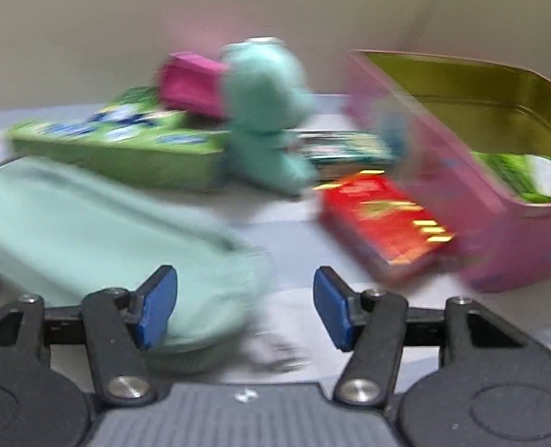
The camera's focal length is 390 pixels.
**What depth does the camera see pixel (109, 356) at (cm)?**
7.1 cm

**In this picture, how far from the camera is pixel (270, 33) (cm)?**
42.2 cm

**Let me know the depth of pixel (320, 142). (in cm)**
32.8 cm

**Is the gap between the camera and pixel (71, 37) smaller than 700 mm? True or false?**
True

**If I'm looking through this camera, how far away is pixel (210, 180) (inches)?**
11.5 in

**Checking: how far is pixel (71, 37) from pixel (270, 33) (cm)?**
23.9 cm

